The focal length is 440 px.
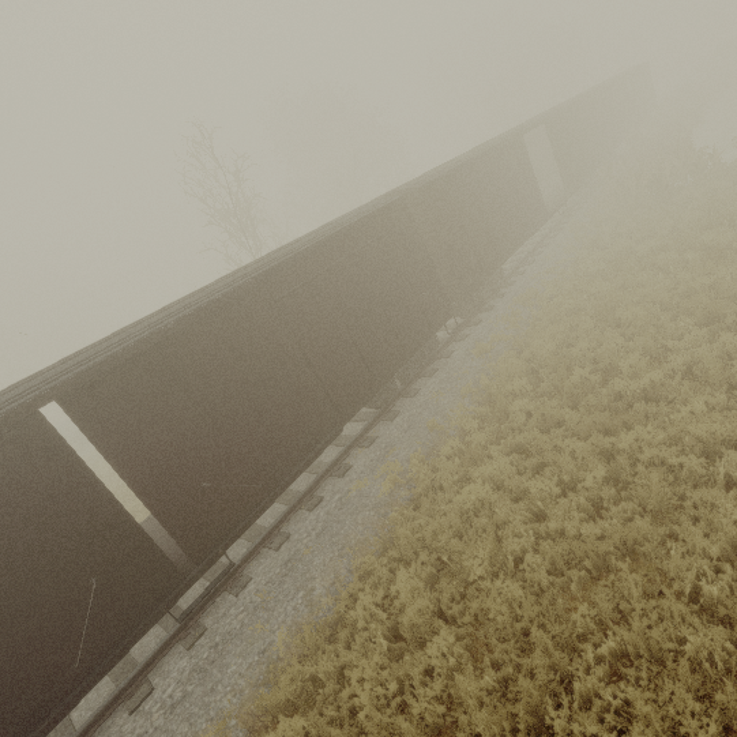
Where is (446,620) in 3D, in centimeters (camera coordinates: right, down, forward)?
(117, 376, 650)

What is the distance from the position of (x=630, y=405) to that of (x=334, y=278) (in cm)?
679

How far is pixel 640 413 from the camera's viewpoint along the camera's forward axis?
7333mm

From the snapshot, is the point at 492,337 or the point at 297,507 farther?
the point at 492,337

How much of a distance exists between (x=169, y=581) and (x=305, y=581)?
223 cm

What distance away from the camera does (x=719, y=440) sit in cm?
634

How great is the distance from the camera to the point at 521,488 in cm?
752

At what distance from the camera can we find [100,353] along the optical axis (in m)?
7.00

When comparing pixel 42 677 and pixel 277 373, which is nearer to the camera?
pixel 42 677

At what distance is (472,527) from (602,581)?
2668mm

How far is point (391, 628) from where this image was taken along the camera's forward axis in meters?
6.69

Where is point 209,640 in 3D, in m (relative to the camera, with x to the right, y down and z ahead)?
(-2.68, 4.61, 7.65)

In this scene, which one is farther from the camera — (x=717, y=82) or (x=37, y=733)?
(x=717, y=82)

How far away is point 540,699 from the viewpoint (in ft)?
15.0

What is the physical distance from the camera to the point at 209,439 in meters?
7.65

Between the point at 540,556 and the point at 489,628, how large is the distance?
4.22 feet

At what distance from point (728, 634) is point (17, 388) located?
9531mm

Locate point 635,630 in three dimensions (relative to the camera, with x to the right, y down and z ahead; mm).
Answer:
(2920, 2852, 4626)

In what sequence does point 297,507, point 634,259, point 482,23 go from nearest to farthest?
point 297,507 → point 634,259 → point 482,23

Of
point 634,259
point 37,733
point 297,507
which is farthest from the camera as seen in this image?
point 634,259

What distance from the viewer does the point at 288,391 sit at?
880 cm

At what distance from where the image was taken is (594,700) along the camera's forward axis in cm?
468
